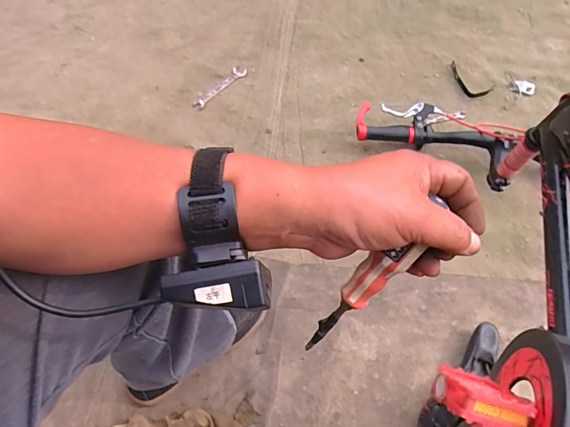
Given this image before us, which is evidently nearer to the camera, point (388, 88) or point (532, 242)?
point (532, 242)

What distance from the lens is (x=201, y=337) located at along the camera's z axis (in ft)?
1.945

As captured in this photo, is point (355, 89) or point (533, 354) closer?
point (533, 354)

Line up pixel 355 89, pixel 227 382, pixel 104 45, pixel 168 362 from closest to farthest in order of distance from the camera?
pixel 168 362 < pixel 227 382 < pixel 355 89 < pixel 104 45

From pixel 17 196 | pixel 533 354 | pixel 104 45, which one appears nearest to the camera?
pixel 17 196

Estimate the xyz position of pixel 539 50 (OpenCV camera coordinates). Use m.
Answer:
(0.571, -0.366, 0.896)

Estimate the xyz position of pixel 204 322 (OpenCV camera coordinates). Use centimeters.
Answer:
(-11.0, 15.1, 56.2)

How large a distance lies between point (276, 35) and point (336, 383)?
0.770m

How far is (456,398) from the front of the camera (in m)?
0.344

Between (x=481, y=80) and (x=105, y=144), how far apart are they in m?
0.862

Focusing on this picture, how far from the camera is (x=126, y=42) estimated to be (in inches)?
39.09

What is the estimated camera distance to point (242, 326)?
714mm

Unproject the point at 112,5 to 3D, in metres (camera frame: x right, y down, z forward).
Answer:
(-0.430, -0.522, 1.005)

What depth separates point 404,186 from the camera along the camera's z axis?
24.8 cm

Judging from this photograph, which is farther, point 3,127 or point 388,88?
point 388,88

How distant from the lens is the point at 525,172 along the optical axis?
2.650 feet

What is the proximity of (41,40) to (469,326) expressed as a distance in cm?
116.9

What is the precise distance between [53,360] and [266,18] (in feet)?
2.877

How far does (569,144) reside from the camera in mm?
546

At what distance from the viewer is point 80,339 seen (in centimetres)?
34.0

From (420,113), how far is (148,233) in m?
0.679

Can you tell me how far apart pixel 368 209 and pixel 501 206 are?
2.169 feet

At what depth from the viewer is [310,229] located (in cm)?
26.0
